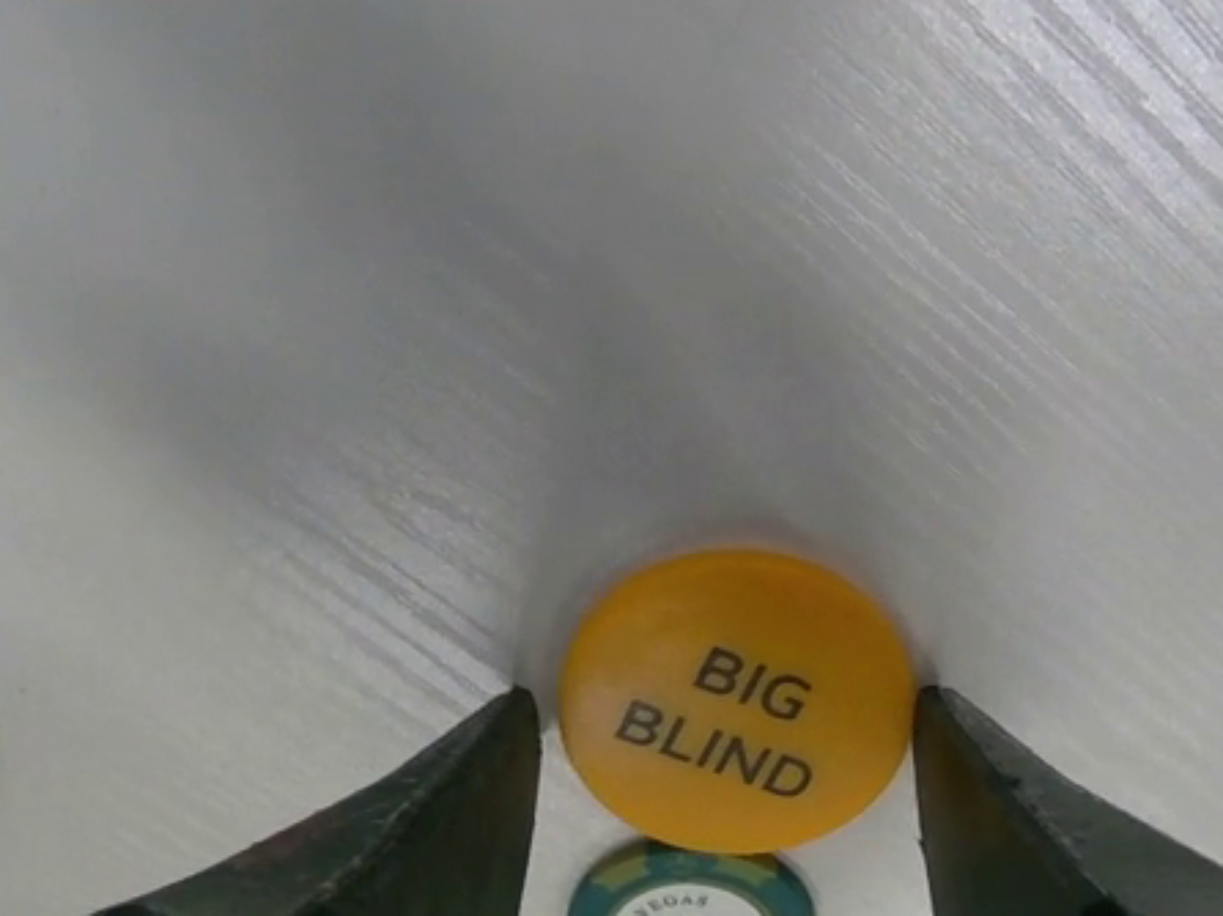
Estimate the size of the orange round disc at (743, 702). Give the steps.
Real size ≈ 4.6 cm
Edge pixels: (560, 702), (911, 702)
Size in pixels = 911 - 560 = 351 px
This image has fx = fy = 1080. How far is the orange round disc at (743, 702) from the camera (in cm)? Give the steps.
Depth = focal length * real size / size in pixels = 1080 * 4.6 / 351 = 14.2 cm
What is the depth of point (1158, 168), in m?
0.116
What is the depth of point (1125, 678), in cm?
14.7
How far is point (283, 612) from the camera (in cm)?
14.3
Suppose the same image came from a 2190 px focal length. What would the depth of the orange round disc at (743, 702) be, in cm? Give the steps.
Depth = focal length * real size / size in pixels = 2190 * 4.6 / 351 = 28.7 cm
